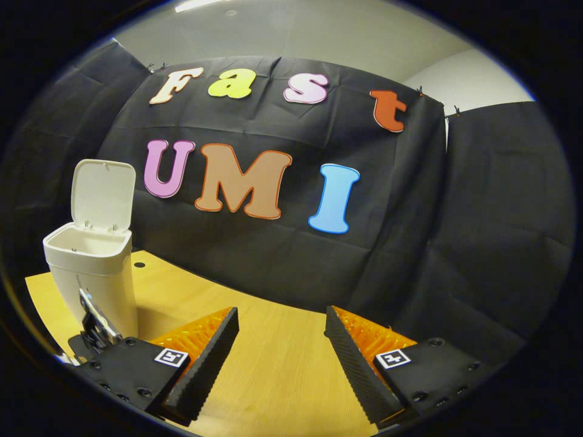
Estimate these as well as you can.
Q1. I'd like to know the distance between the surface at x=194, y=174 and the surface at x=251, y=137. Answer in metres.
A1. ~0.301 metres

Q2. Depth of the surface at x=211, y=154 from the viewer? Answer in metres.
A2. ~0.770 metres

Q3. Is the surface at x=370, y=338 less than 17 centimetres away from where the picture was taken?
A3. Yes

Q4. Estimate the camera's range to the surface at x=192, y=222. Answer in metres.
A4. ~0.794 metres

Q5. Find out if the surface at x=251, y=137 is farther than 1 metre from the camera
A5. No

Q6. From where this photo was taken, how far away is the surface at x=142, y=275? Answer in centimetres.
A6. ~63.2 centimetres

